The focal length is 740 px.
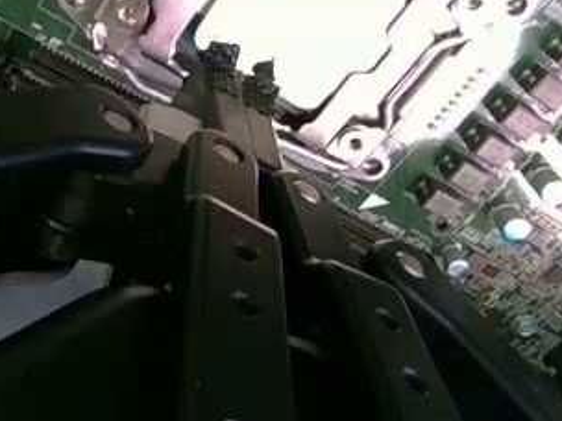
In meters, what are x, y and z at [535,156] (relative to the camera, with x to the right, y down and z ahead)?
(0.070, -0.016, 0.218)

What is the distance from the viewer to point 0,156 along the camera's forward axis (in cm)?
8.8

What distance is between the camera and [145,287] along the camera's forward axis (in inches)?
3.50

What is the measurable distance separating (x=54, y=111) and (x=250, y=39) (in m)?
0.08

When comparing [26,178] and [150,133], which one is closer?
[26,178]

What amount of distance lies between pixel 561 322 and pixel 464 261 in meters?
0.05

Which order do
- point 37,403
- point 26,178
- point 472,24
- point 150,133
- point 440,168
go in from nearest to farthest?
point 37,403 < point 26,178 < point 150,133 < point 472,24 < point 440,168

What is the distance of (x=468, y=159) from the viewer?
0.690 ft

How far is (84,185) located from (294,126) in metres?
0.10

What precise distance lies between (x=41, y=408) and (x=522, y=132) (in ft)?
0.55

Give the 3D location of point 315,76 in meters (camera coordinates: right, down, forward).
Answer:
(0.008, -0.034, 0.186)

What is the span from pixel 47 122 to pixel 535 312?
19.7cm

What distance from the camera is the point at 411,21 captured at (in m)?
0.18

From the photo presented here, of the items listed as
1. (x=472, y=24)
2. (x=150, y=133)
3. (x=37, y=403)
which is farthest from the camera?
(x=472, y=24)

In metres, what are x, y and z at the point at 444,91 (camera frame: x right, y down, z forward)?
(0.042, -0.032, 0.200)

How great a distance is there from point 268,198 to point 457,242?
4.84 inches

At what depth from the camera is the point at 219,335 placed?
77 mm

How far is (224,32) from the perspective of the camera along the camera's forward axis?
0.17 m

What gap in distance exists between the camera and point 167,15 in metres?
0.17

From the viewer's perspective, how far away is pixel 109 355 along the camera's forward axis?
76 millimetres

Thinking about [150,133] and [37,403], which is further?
[150,133]

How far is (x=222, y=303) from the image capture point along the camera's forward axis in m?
0.08

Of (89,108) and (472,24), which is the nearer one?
(89,108)
